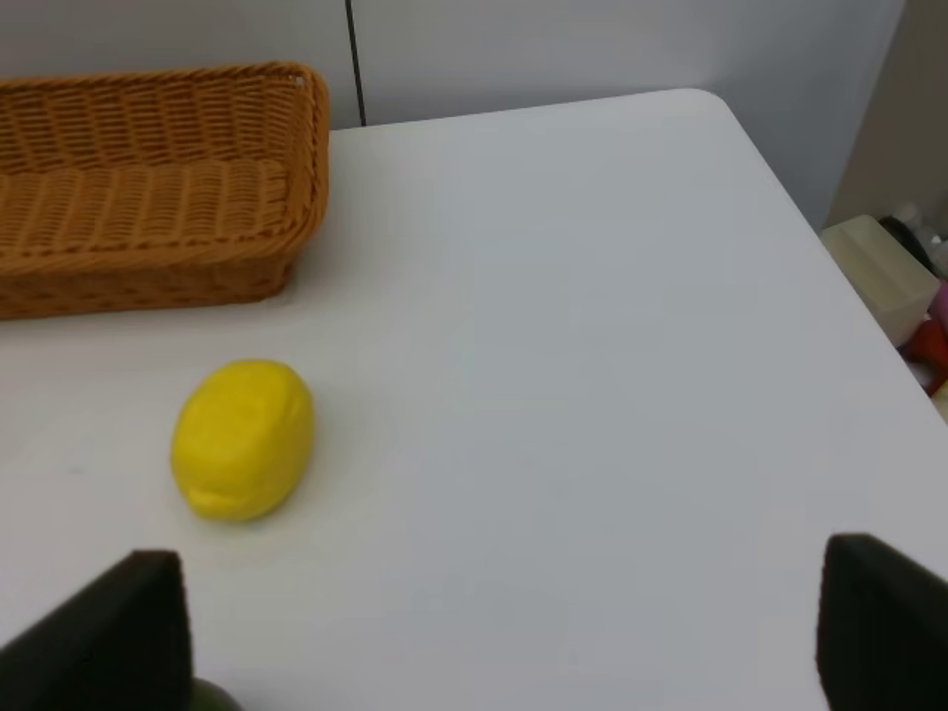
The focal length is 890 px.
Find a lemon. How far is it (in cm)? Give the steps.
Pixel: (240, 439)
Opposite edges: (242, 360), (242, 520)
Span in the image = 520 - 360 = 160 px
True span ~ 7.8 cm
Depth = focal length * true span / span in the image = 890 * 7.8 / 160 = 43.4 cm
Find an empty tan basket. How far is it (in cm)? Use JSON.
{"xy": [150, 194], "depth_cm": 61.7}
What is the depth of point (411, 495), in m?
0.442
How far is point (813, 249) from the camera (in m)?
0.571
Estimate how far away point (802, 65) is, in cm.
70.8
